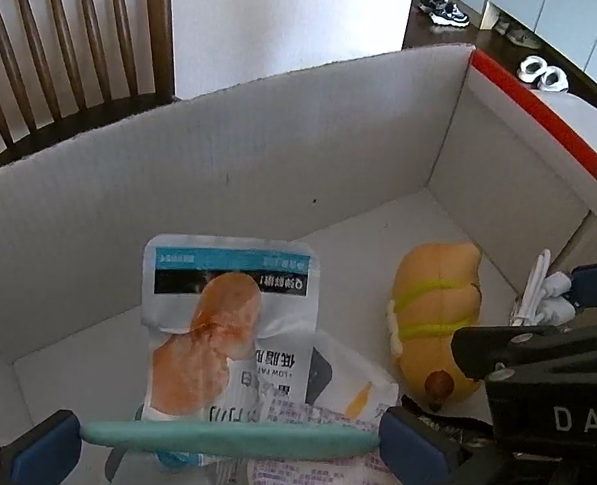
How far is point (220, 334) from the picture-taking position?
0.17 meters

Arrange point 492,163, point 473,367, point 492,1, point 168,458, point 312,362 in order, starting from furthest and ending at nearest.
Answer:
point 492,1 → point 492,163 → point 312,362 → point 473,367 → point 168,458

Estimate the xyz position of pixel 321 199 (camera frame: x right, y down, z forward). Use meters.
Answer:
(0.013, -0.024, 0.264)

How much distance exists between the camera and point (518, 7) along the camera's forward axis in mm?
2052

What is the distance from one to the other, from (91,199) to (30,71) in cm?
76.3

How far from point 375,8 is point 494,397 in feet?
3.81

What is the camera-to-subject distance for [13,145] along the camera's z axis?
2.579 feet

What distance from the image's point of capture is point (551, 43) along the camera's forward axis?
77.33 inches

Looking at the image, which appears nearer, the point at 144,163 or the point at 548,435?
the point at 548,435

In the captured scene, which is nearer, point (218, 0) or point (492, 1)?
point (218, 0)

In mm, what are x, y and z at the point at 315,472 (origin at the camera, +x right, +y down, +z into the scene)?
(7, 68, 134)

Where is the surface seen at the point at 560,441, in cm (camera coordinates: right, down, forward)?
(5.7, 3.9, 8.6)

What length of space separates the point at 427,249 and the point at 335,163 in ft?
0.21

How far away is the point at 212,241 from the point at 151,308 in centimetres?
3.2

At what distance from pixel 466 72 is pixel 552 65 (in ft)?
7.53

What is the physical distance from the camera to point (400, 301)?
0.22m

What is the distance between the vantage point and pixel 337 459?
13.8cm

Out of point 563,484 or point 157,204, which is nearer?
point 563,484

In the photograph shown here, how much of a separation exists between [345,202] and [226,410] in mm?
155

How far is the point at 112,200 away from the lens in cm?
18.4

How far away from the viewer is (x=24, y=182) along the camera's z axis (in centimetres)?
15.3

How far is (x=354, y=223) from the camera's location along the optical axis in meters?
0.29

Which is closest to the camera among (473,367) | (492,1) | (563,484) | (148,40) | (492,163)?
(563,484)
